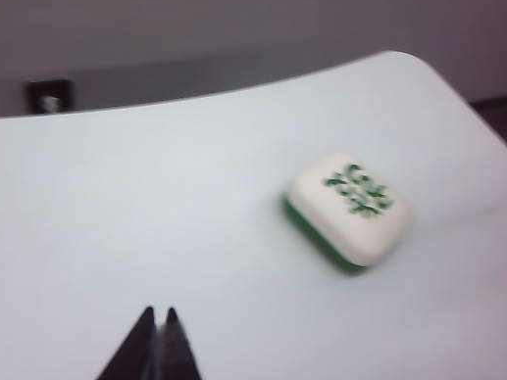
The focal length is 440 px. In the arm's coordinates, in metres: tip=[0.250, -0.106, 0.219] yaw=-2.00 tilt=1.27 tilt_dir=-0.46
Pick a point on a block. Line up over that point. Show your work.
Block: at (349, 207)
Spot straight below the gripper: below the image
Error right in the image ≈ 0.164 m
Error up in the image ≈ 0.201 m
Image right, in the arm's axes = (cos(yaw), sin(yaw)) = (cos(-2.00), sin(-2.00)) = (-0.416, -0.909)
Image up, in the arm's axes = (-sin(yaw), cos(yaw)) = (0.909, -0.416)
Move = error right × image right + error up × image up = 0.164 × (-0.416, -0.909) + 0.201 × (0.909, -0.416) = (0.114, -0.233) m
Goal = tip + move = (0.250, -0.106) + (0.114, -0.233) = (0.364, -0.339) m
Distance to move = √(0.114² + (-0.233)²) = 0.259 m
Already lined up (within 0.02 m)? 0.259 ≥ 0.02, so no
